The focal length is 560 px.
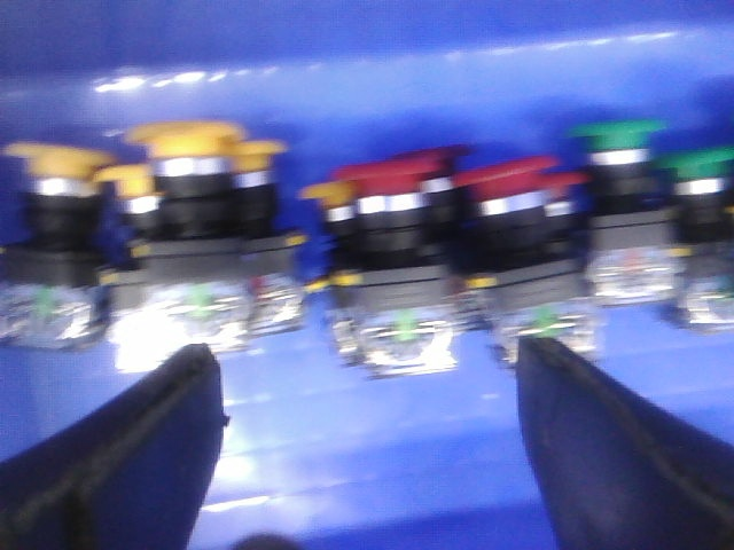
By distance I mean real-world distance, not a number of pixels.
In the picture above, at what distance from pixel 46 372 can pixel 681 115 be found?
304 mm

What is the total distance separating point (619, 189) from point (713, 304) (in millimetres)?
63

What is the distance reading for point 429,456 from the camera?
10.27 inches

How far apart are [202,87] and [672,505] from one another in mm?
227

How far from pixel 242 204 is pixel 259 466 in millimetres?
122

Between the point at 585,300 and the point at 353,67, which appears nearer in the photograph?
the point at 585,300

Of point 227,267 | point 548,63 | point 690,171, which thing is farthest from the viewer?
point 548,63

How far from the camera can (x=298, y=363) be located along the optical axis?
25.4 centimetres

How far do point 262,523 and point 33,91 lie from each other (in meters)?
0.212

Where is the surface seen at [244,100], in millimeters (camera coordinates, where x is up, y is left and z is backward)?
(65, 53, -244)

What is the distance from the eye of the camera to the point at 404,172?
0.188 meters

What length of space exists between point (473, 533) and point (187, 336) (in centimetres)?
16.6

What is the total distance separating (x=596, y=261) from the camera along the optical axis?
0.770 ft

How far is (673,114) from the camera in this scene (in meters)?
0.258

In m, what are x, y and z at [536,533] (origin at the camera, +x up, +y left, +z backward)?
(-0.133, -0.079, -0.265)

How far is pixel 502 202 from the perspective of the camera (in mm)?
203

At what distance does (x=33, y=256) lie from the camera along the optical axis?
0.210m

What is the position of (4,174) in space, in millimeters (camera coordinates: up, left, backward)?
(31, 148, -231)

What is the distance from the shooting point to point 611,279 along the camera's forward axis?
0.236 metres

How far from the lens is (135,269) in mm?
216

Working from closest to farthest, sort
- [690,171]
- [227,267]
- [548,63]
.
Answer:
[227,267], [690,171], [548,63]

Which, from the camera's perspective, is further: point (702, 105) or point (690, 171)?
point (702, 105)

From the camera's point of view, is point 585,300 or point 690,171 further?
point 690,171
